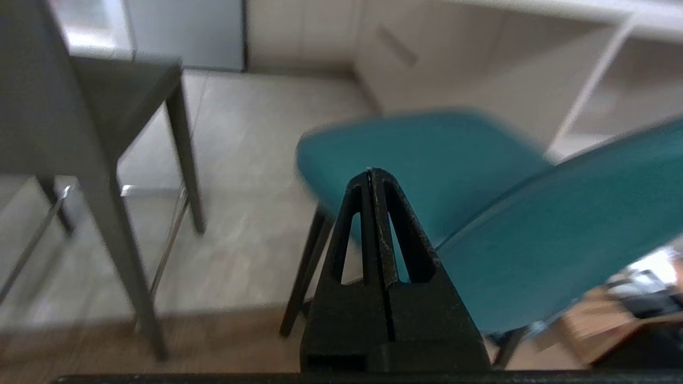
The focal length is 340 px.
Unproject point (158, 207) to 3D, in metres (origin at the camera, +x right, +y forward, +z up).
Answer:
(-0.666, 1.227, -0.039)

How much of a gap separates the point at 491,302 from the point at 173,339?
2.764 ft

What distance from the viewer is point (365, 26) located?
7.192 ft

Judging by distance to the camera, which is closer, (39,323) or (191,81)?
(39,323)

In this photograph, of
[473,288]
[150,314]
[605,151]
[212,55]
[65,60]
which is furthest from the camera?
[212,55]

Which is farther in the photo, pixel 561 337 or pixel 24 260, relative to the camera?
pixel 561 337

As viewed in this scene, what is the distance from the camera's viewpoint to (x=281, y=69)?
7.945 feet

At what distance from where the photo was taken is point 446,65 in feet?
4.216

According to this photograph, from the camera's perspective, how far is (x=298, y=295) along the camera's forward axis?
2.601ft

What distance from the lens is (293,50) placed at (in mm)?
2343

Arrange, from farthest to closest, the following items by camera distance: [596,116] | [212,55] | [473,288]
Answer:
[212,55] > [596,116] > [473,288]

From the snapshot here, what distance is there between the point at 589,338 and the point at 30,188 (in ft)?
6.039

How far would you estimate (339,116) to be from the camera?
1984mm

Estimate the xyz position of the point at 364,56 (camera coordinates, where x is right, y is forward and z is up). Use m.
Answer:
(0.128, 2.230, 0.904)

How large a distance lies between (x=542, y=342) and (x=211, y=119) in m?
1.679

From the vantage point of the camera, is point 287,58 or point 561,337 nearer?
point 561,337

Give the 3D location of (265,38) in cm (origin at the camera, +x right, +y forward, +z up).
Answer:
(-51.8, 225.8, 103.8)

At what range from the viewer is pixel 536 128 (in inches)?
34.70

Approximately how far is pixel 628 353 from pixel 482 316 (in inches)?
32.92

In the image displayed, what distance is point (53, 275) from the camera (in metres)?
0.959

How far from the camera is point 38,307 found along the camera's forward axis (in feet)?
2.902

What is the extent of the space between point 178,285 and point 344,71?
1.958 meters

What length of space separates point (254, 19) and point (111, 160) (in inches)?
78.24
